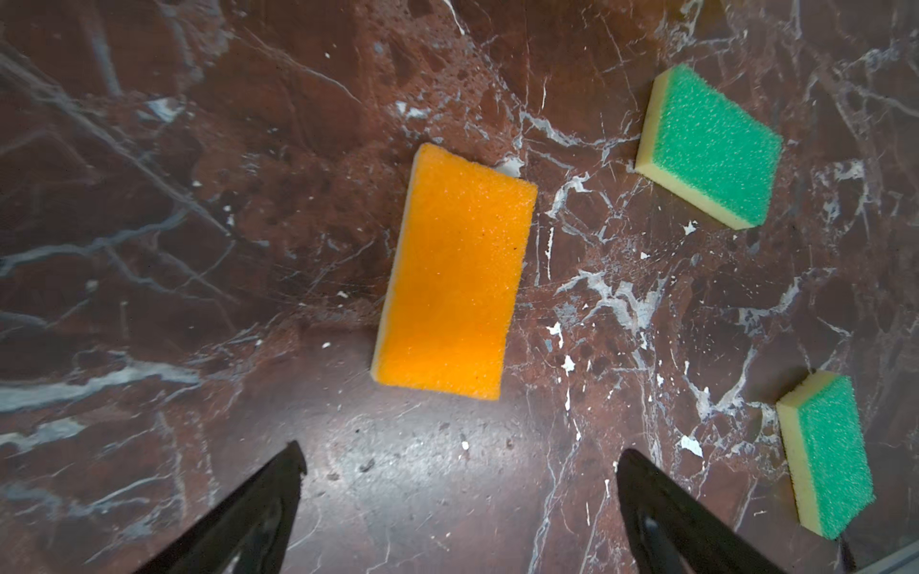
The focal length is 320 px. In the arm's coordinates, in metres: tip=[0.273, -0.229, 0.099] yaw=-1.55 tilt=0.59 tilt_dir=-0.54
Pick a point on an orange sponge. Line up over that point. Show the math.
Orange sponge: pixel (454, 273)
Spot straight below the gripper: (408, 393)
Gap right in the image ≈ 0.024 m
Gap up in the image ≈ 0.058 m
Image right, in the arm's axes = (cos(yaw), sin(yaw)) = (cos(-1.55), sin(-1.55)) = (0.021, -1.000)
Image up, in the arm's axes = (-sin(yaw), cos(yaw)) = (1.000, 0.021)
Move = gap right × image right + gap up × image up = 0.024 × (0.021, -1.000) + 0.058 × (1.000, 0.021) = (0.059, -0.023) m
Target = tip + move = (0.273, -0.229) + (0.059, -0.023) = (0.332, -0.252) m
Length of the move = √(0.059² + (-0.023)²) = 0.063 m
Lined up before the move (within 0.02 m)? 0.063 ≥ 0.02, so no
